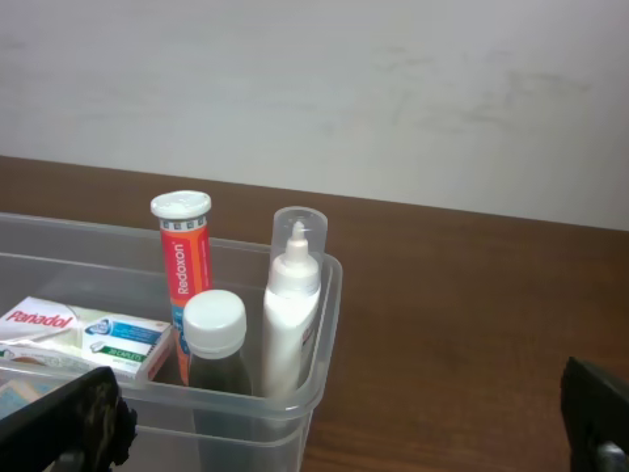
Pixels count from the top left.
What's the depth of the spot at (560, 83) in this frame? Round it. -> About 51 cm.
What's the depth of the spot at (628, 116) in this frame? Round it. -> About 51 cm.
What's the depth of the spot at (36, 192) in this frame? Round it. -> About 59 cm.
